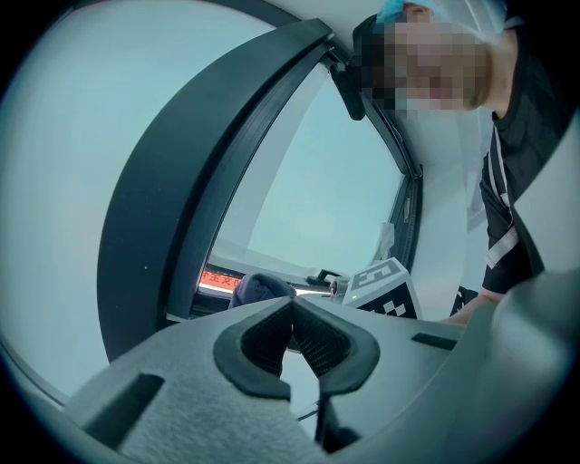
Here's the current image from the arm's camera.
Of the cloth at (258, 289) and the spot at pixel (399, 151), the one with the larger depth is the spot at pixel (399, 151).
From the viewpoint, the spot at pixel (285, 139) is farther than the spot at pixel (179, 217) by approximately 23.3 cm.
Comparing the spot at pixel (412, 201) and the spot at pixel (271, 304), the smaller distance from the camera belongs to the spot at pixel (271, 304).
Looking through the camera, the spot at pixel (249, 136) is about 15.7 cm away.
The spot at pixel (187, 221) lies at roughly 12.7 cm from the camera.
